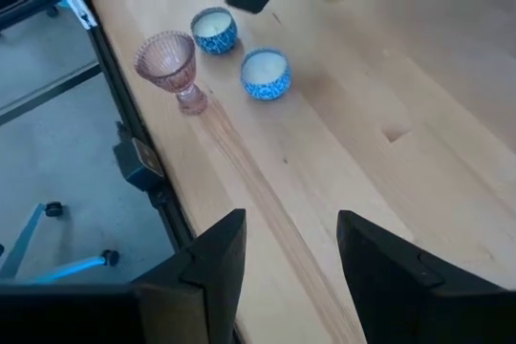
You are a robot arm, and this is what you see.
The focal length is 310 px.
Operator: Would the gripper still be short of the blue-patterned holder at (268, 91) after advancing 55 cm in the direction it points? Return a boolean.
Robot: False
